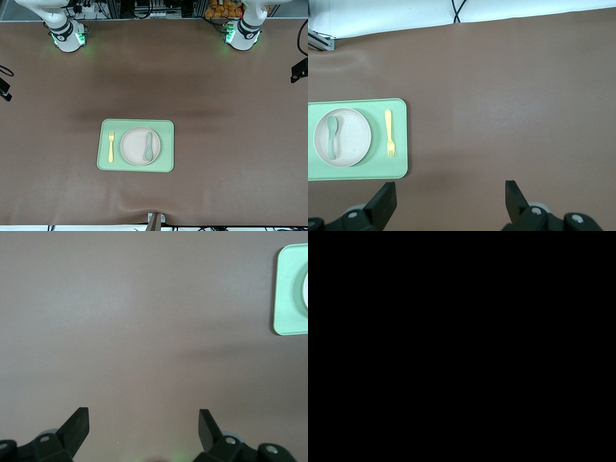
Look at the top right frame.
<question>Planning a pinch grasp on the plate located at <351, 139>: how wide is it?</question>
<answer>approx. 0.192 metres</answer>
